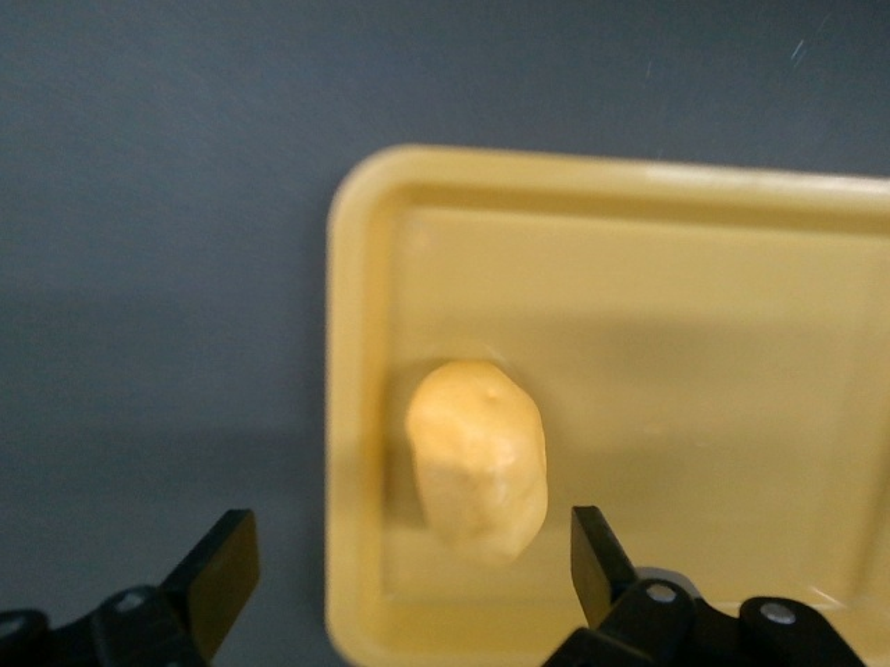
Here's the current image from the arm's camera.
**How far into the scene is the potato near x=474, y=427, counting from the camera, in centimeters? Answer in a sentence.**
The potato near x=474, y=427 is at a depth of 23.0 centimeters.

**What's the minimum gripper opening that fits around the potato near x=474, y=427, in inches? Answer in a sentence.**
Measured across, the potato near x=474, y=427 comes to 2.3 inches.

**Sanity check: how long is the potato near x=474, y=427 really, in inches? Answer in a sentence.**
A ruler laid along the potato near x=474, y=427 would read about 3.7 inches.

